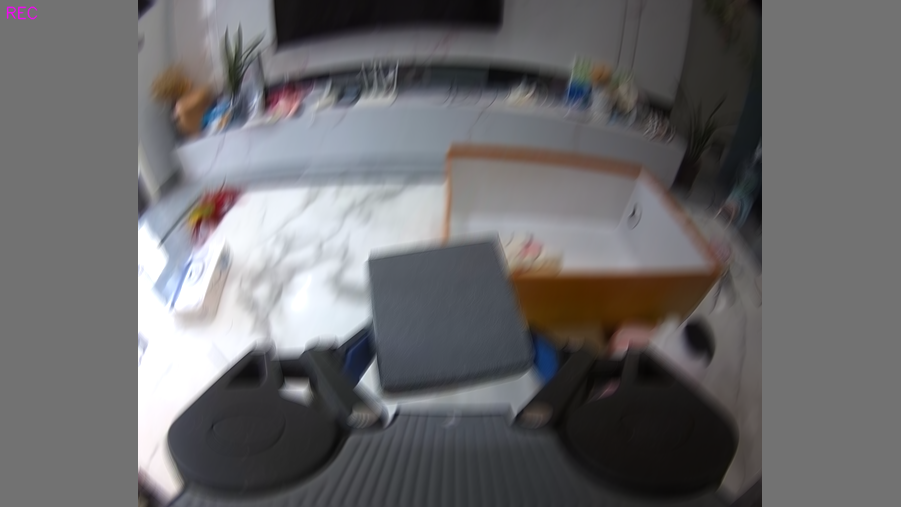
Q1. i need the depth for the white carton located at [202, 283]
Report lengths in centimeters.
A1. 28.3 centimeters

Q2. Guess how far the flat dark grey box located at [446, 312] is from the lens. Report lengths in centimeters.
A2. 12.1 centimeters

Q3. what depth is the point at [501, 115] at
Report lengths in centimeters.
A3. 126.2 centimeters

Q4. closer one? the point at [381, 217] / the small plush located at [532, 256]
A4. the small plush located at [532, 256]

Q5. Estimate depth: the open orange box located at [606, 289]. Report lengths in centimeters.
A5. 21.5 centimeters

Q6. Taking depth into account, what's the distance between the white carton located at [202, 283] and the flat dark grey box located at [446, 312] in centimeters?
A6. 36.8 centimeters

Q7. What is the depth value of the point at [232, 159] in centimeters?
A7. 138.1 centimeters

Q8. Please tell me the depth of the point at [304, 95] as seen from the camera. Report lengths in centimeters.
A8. 130.4 centimeters

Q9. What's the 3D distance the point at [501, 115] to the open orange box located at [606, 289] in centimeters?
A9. 127.7 centimeters

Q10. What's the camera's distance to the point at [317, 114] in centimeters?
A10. 123.8 centimeters

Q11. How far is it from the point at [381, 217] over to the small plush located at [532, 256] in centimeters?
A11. 25.8 centimeters

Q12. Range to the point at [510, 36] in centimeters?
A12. 114.9 centimeters

